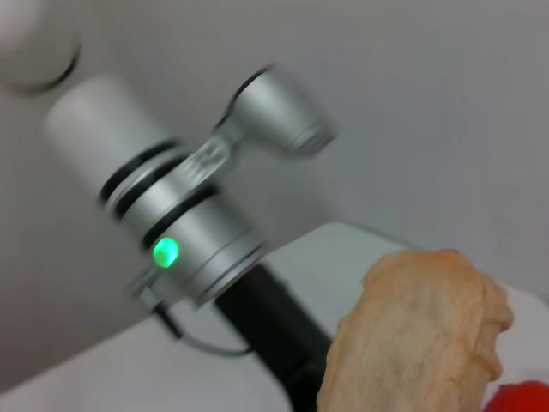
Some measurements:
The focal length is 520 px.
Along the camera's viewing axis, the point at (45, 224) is 1.029 meters out.
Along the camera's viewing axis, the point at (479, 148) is 0.539 meters out.
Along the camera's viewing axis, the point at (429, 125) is 0.581 meters out.
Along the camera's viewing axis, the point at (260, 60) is 0.761 meters out.
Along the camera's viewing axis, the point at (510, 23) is 0.453 meters out.
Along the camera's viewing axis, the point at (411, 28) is 0.536 meters out.
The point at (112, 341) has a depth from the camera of 0.701 meters.
